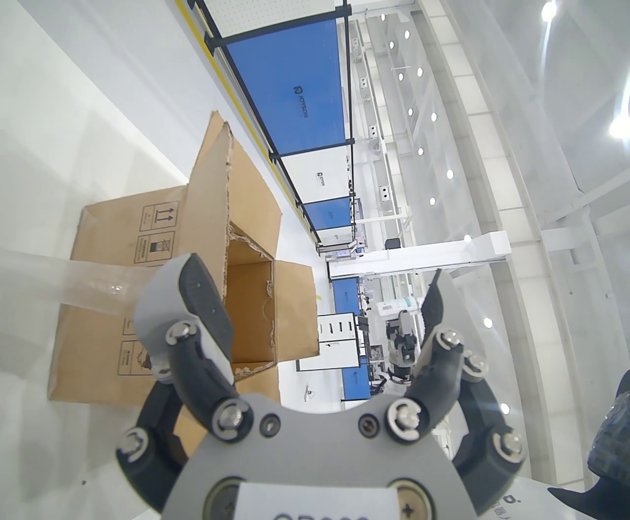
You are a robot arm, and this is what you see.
Question: What's the depth of the point at [522, 133] in this frame? Round it. Write numbers in words.
Answer: thirteen feet

Question: What's the depth of the point at [313, 218] in this frame? Round it. Write numbers in words.
Answer: sixteen feet

Question: What's the depth of the point at [483, 218] in this frame? Round it. Write numbers in words.
Answer: sixteen feet

Question: What's the depth of the point at [552, 101] in this frame? Round it. Write numbers in words.
Answer: eleven feet

